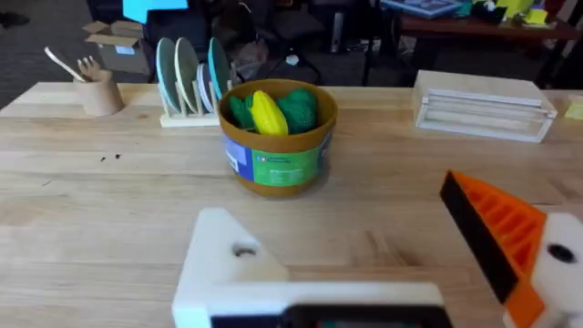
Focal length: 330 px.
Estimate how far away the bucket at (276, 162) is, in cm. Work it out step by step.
Actual span ~ 11.7 cm
Opposite edges: (224, 138), (331, 138)
Apparent span = 331 - 224 = 107 px
Depth = focal length * actual span / apparent span = 330 * 11.7 / 107 = 36.1 cm
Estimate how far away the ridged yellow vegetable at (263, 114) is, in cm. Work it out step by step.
Actual span ~ 3.1 cm
Opposite edges: (254, 118), (279, 110)
Apparent span = sqrt((279 - 254)**2 + (118 - 110)**2) = 26 px
Depth = focal length * actual span / apparent span = 330 * 3.1 / 26 = 39.3 cm
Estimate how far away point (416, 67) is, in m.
1.53
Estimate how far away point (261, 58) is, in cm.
287.7
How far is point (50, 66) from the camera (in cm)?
293.7
